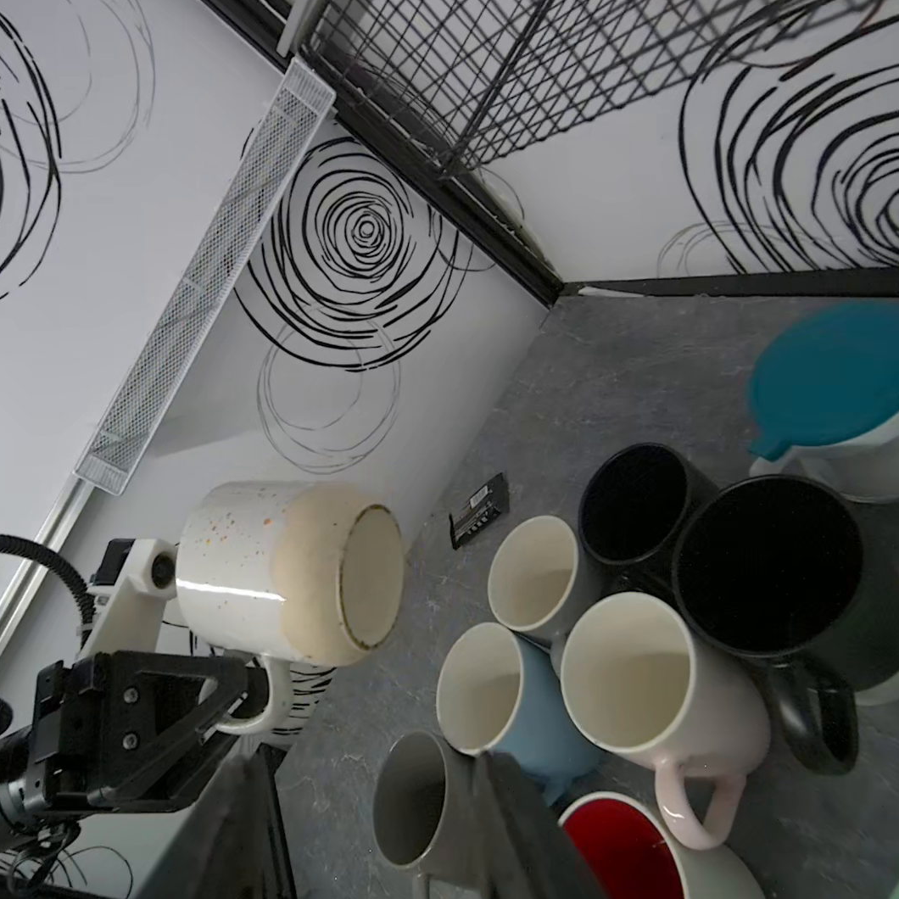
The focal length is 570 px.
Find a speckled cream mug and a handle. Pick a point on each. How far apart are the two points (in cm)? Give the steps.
Speckled cream mug: at (292, 567), depth ≈ 25.2 cm
Handle: at (812, 698), depth ≈ 25.1 cm
Offset in the image plane ≈ 23.6 cm
Depth offset = 25.2 - 25.1 = 0.1 cm
Distance = √(offset in the image plane² + depth offset²) = √(23.6² + 0.1²) = 23.6 cm
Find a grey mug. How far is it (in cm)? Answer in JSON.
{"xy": [421, 790], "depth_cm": 40.4}
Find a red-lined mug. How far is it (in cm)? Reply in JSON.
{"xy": [687, 896], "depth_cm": 25.5}
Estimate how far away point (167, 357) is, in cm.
60.6
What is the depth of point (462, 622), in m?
0.59
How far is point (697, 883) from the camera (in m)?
0.26
